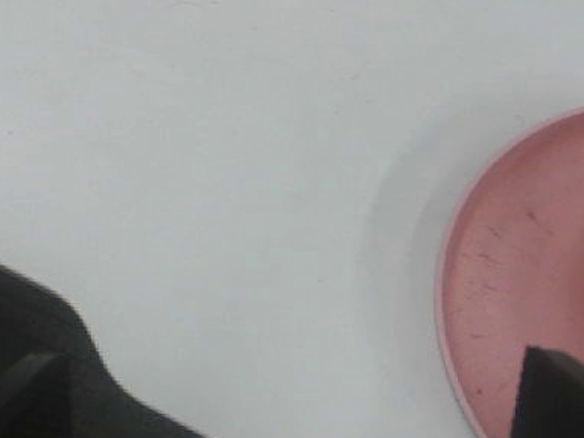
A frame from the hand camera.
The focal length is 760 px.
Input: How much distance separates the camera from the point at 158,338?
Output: 0.339 meters
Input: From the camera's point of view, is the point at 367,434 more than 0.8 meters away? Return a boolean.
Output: false
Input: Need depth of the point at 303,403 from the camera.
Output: 0.331 meters
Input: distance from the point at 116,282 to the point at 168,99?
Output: 0.097 meters
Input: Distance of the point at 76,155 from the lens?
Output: 0.369 meters
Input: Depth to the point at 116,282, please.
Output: 0.348 meters
